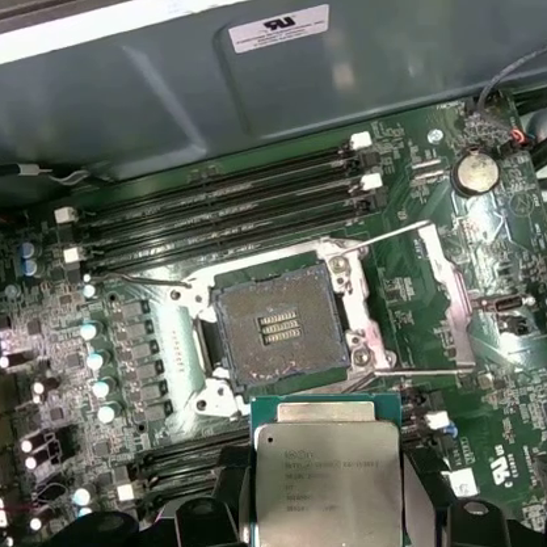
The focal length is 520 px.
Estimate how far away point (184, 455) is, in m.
0.25
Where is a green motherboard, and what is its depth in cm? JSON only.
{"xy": [375, 255], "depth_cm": 26.0}
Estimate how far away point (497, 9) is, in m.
0.18
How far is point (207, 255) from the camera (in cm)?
26.3
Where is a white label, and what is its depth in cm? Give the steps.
Pixel: (294, 25)
Edge pixels: (232, 41), (329, 16)
Size in the image = sqrt((329 - 232)^2 + (41 - 16)^2) = 100 px
Physical size: about 3.0 cm
Distance = focal length * physical size / size in the image = 520 * 3.0 / 100 = 15.6 cm
